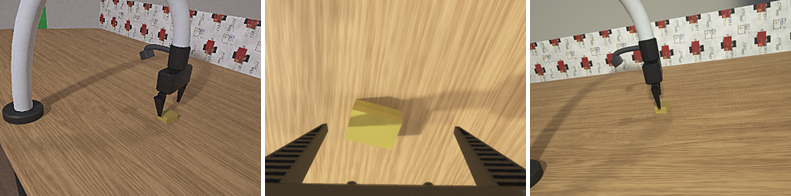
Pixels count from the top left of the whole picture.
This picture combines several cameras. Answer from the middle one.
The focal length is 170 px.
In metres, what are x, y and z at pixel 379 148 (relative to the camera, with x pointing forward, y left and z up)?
(0.188, 0.017, -0.055)

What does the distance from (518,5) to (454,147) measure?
140mm

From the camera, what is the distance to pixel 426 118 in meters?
0.172

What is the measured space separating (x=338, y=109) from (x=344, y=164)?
7.2cm

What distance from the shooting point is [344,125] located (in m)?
0.172

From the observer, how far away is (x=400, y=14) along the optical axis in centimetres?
12.9

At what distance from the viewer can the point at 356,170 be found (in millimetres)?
201

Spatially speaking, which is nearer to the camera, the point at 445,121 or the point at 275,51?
the point at 275,51

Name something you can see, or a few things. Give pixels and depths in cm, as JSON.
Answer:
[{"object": "block", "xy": [373, 124], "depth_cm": 15.0}]

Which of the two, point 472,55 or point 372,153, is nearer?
point 472,55

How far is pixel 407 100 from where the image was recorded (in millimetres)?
162

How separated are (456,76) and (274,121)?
0.176 metres

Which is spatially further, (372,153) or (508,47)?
(372,153)

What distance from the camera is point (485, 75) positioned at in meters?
0.153

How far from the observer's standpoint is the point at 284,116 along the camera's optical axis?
165 millimetres

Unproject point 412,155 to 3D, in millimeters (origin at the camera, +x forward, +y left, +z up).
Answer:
(194, -19, -65)

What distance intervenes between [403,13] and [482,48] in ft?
0.230

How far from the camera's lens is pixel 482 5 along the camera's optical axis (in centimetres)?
12.8
